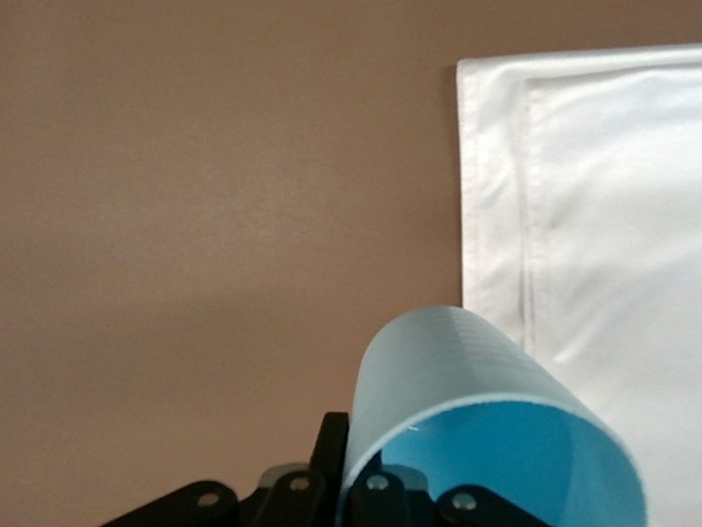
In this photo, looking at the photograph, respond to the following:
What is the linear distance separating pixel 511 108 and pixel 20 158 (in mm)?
343

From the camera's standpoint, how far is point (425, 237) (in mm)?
358

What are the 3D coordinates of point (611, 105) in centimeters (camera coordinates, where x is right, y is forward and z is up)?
(17.2, 33.3, 10.4)

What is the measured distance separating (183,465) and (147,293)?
0.129 m

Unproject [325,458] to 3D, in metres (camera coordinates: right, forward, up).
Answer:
(-0.006, 0.134, -0.050)

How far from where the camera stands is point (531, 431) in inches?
6.84

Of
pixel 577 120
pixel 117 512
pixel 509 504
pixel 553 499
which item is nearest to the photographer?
pixel 509 504

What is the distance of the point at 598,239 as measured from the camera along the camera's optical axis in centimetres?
34.3

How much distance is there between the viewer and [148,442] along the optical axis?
0.391 meters

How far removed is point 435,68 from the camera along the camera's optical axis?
347mm

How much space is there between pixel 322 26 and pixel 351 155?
0.089 meters

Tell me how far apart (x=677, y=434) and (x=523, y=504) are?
25.7cm

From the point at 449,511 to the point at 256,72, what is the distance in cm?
32.3

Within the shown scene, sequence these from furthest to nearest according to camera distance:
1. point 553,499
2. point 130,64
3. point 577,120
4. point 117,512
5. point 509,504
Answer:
point 117,512 → point 130,64 → point 577,120 → point 553,499 → point 509,504

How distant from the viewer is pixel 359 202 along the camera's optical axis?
1.181 feet

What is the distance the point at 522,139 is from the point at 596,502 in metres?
0.254

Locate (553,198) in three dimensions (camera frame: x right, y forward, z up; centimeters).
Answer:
(13.6, 34.4, 4.4)

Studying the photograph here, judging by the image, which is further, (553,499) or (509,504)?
(553,499)

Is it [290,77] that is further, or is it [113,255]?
[113,255]

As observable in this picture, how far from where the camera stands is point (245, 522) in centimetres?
11.1

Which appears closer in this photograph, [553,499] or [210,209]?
[553,499]

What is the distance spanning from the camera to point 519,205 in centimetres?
34.7

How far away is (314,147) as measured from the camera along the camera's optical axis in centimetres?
36.0
